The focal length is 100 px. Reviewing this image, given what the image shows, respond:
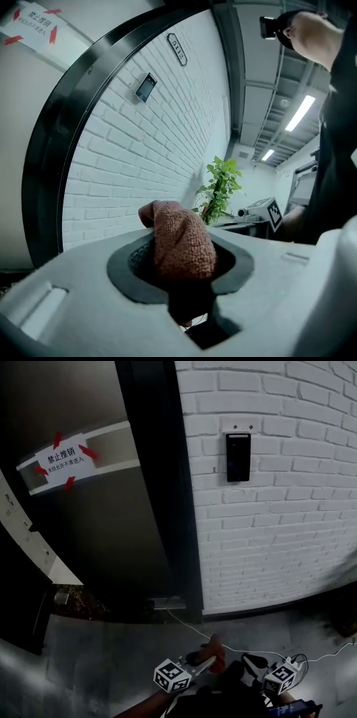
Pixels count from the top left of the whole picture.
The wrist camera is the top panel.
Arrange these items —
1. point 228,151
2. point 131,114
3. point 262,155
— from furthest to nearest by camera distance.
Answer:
1. point 262,155
2. point 228,151
3. point 131,114

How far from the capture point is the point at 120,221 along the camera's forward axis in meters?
0.56

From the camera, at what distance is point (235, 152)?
3.72 meters

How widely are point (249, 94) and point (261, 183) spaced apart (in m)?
4.50

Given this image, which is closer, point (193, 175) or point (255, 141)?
point (193, 175)

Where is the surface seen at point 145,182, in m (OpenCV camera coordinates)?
(-0.213, 0.025, 0.660)

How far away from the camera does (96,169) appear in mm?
377

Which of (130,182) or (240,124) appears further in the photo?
(240,124)

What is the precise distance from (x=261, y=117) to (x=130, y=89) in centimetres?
284.9

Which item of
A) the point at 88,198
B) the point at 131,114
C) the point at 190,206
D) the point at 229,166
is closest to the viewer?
the point at 88,198

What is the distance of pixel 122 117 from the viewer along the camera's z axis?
1.303ft

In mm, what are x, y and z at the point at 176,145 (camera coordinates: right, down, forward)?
(-15, -265, 833)

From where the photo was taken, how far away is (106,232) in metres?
0.49

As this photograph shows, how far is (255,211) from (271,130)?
3.75m

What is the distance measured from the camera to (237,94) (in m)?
1.84

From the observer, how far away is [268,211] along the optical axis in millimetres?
172

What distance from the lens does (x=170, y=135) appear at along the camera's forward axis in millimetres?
726

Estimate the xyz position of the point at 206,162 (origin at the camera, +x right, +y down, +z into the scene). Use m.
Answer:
(0.471, -0.263, 1.706)

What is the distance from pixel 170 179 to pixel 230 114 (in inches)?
114.36

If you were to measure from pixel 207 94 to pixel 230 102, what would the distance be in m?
1.77

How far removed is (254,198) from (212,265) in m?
5.81

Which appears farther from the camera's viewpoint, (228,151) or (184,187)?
(228,151)

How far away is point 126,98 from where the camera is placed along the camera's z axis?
0.37m
